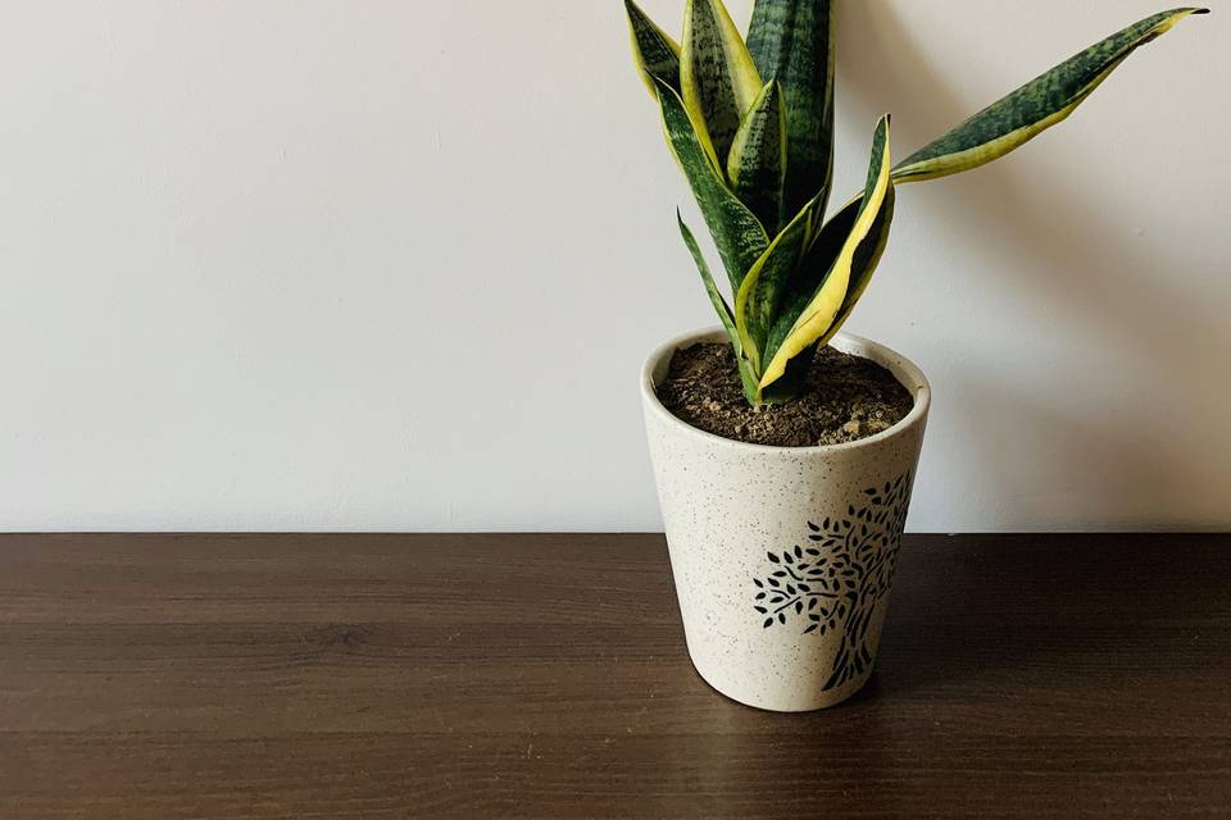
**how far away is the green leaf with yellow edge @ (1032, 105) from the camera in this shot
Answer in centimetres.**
62.5 centimetres

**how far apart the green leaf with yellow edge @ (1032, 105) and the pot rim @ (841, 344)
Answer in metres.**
0.148 metres

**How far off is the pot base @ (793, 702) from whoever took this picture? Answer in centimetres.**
70.6 centimetres

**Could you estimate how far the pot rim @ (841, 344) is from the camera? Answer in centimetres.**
73.4 centimetres

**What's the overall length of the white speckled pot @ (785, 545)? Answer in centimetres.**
15.5 centimetres

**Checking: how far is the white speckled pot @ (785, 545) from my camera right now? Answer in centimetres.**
66.4 centimetres

